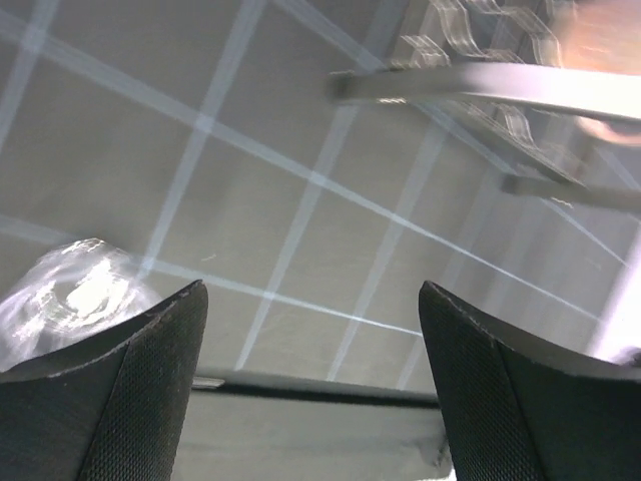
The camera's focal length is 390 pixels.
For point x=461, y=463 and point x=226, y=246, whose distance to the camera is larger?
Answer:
Point x=226, y=246.
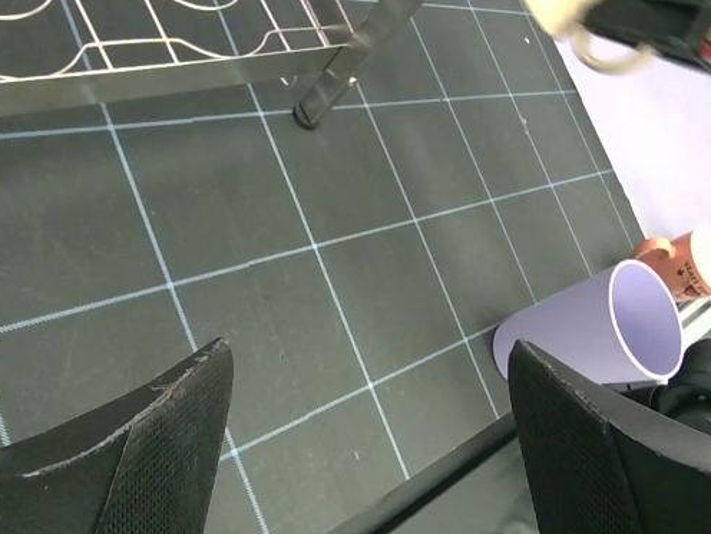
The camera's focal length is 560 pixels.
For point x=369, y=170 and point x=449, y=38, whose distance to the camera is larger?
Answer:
Point x=449, y=38.
